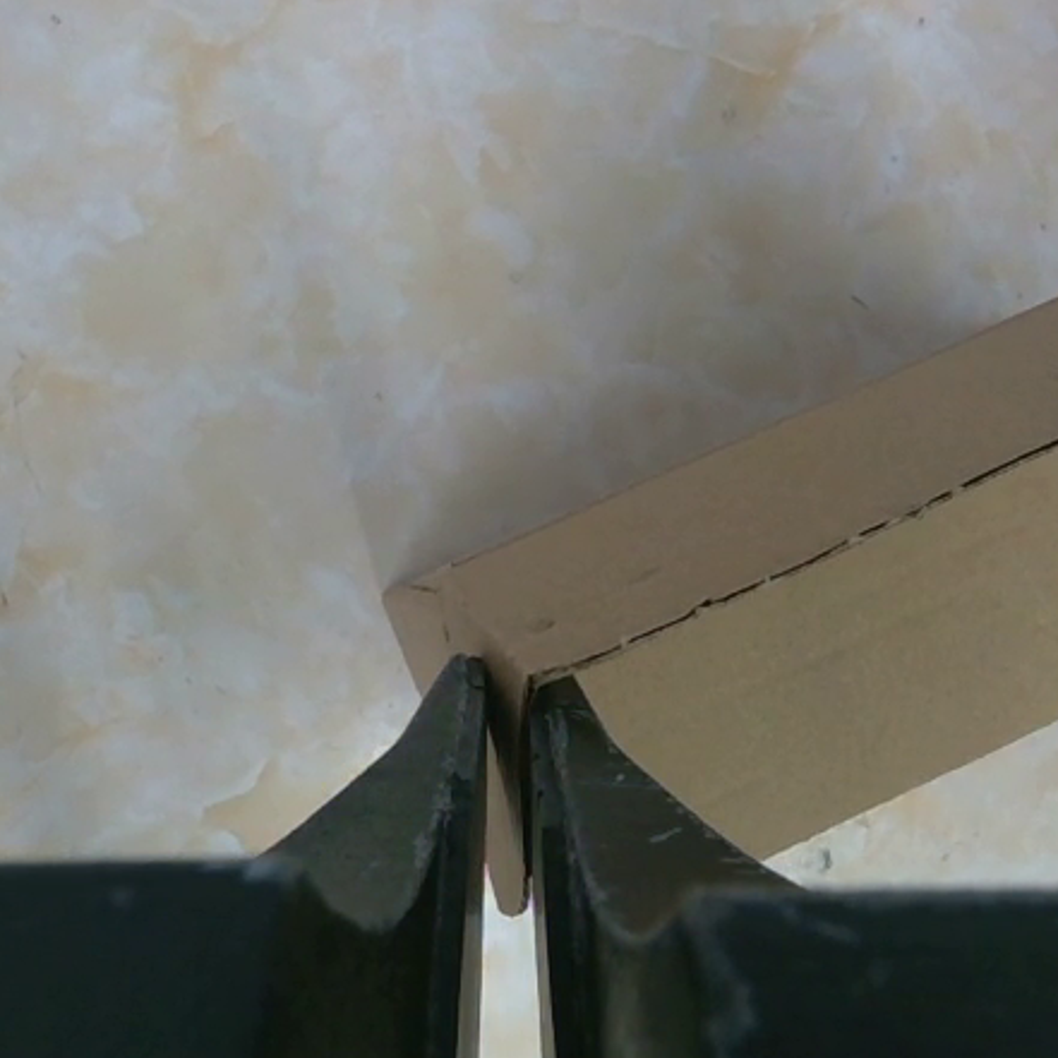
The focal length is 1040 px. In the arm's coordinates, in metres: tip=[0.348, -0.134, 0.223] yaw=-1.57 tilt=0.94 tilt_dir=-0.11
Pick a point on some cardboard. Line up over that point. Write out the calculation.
Cardboard: pixel (843, 540)
Going straight down, the gripper lands at: (419, 646)
Gap right in the picture: about 0.058 m
Gap up in the picture: about 0.023 m
Picture right, in the arm's axes = (cos(yaw), sin(yaw)) = (cos(-1.57), sin(-1.57)) = (0.001, -1.000)
Picture up, in the arm's axes = (-sin(yaw), cos(yaw)) = (1.000, 0.001)
Move = gap right * picture right + gap up * picture up = 0.058 * (0.001, -1.000) + 0.023 * (1.000, 0.001) = (0.023, -0.058) m
New position = tip + move = (0.348, -0.134) + (0.023, -0.058) = (0.371, -0.192) m
Length of the move = sqrt(0.023^2 + (-0.058)^2) = 0.062 m
Lined up before the move (within 0.02 m)? 0.062 >= 0.02, so no
